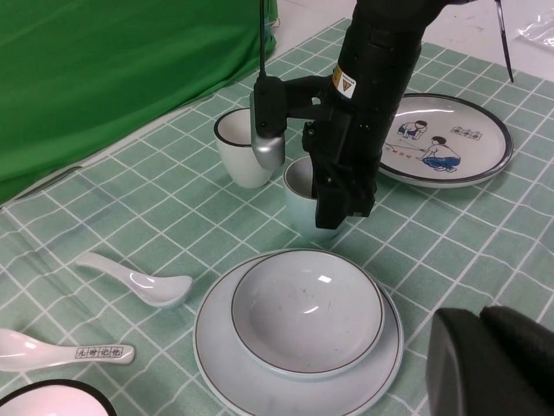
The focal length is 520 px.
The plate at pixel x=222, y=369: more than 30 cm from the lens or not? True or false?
True
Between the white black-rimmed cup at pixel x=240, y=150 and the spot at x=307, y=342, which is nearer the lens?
It looks like the spot at x=307, y=342 is nearer.
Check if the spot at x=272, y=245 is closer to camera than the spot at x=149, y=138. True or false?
True
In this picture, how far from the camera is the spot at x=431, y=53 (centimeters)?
I'd say 85.2 cm.
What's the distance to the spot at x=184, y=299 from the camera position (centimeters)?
That's 48.5 cm.
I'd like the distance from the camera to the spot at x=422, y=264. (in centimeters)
About 53.1 cm from the camera.
